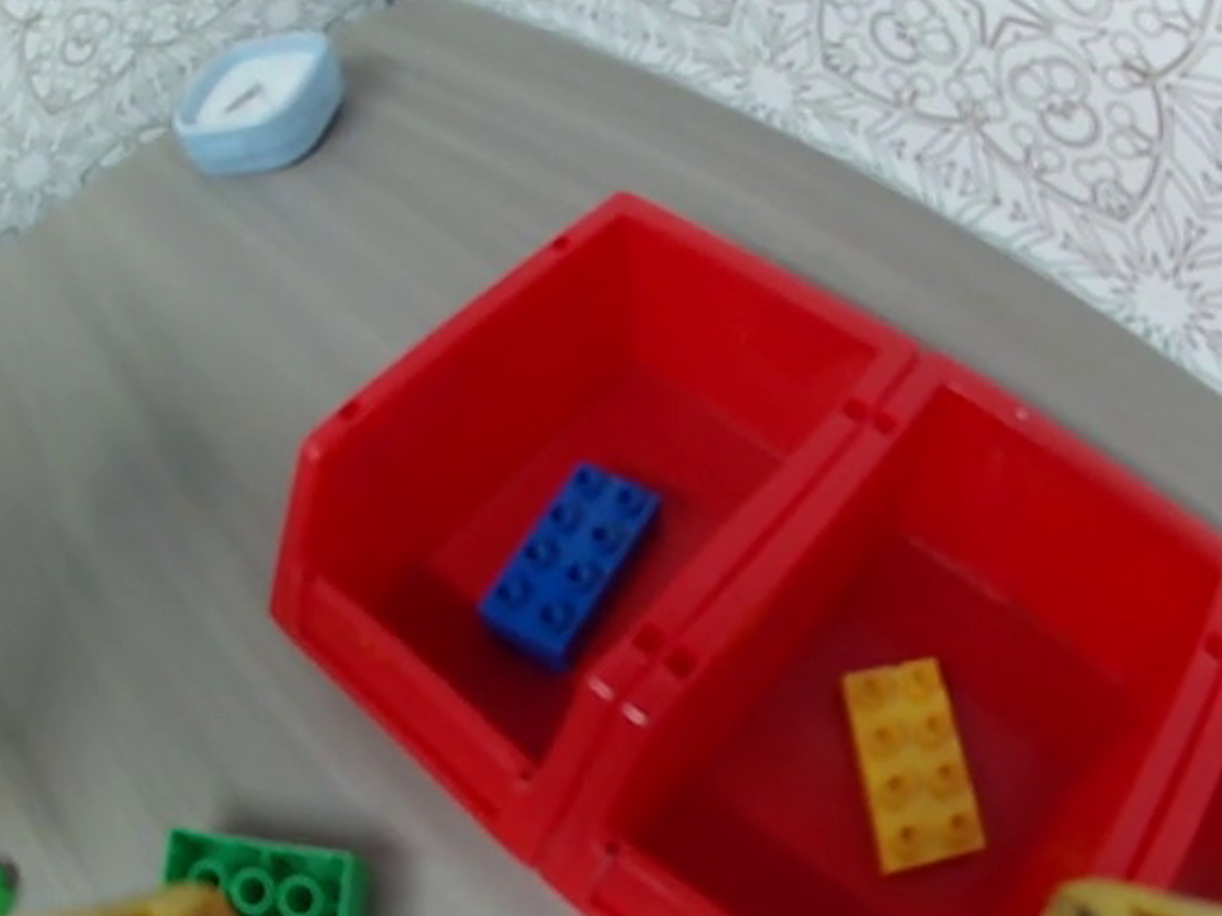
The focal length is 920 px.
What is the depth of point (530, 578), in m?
0.288
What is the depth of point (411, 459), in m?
0.284
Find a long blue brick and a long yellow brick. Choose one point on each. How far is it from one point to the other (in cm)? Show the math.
Long blue brick: pixel (574, 563), depth ≈ 28.7 cm
Long yellow brick: pixel (912, 762), depth ≈ 25.6 cm
Difference across the image ≈ 11.8 cm
Depth difference = 28.7 − 25.6 = 3.1 cm
Straight-line distance = √(difference across the image² + depth difference²) = √(11.8² + 3.1²) = 12.2 cm
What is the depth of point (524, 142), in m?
0.456
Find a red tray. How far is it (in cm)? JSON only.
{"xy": [419, 491], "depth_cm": 29.4}
